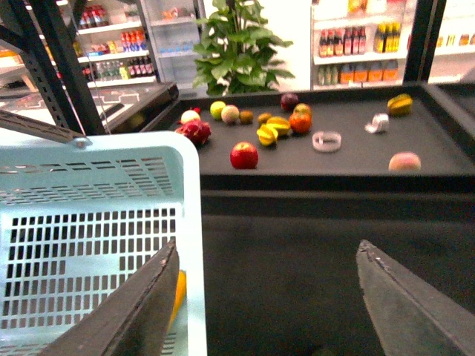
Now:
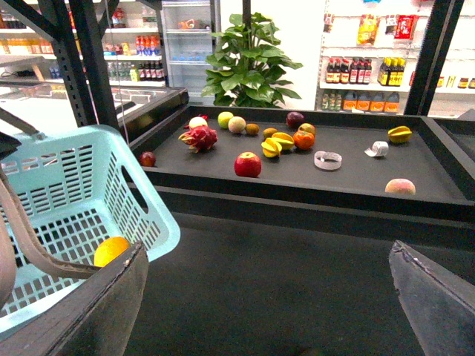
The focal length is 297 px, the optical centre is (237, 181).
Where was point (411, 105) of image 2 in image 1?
[410, 71]
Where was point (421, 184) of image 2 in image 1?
[426, 156]
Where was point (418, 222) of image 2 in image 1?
[426, 199]
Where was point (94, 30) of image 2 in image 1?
[63, 35]
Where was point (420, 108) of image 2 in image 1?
[420, 73]
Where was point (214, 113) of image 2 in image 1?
[206, 104]
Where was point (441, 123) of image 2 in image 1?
[443, 87]
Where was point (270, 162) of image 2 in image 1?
[268, 150]
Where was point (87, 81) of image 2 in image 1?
[65, 88]
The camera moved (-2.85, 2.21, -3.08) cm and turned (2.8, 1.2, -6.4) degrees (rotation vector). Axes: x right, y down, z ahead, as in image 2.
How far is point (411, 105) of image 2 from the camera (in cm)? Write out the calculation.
In image 1: (410, 71)
Lens distortion: small
Without the rotation = (410, 71) rotated by (-2.8, -1.2, 6.4) degrees = (409, 107)
Shift in x = 409 - 411 = -2 px, too small to triangulate
Estimated depth ≈ 158.3 cm
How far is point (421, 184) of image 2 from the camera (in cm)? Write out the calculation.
In image 1: (426, 156)
Lens distortion: small
Without the rotation = (426, 156) rotated by (-2.8, -1.2, 6.4) degrees = (418, 191)
Shift in y = 191 - 184 = 7 px, too small to triangulate
Estimated depth ≈ 95.6 cm
